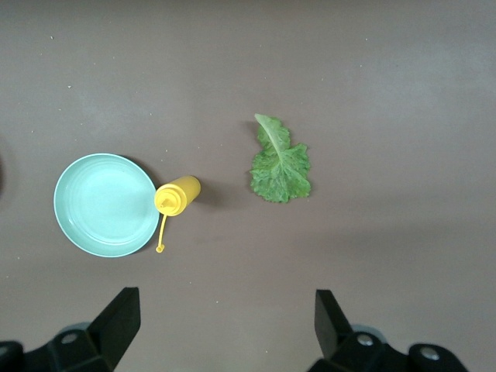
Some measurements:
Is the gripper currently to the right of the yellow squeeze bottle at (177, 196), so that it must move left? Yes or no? Yes.
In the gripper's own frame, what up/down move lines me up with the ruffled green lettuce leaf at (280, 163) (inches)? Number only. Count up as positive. 2.3
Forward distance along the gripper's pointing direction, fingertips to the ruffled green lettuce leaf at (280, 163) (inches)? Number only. 15.3
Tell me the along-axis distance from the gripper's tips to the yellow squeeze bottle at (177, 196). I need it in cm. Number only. 26.3
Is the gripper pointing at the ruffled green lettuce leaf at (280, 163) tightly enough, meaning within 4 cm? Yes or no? No.
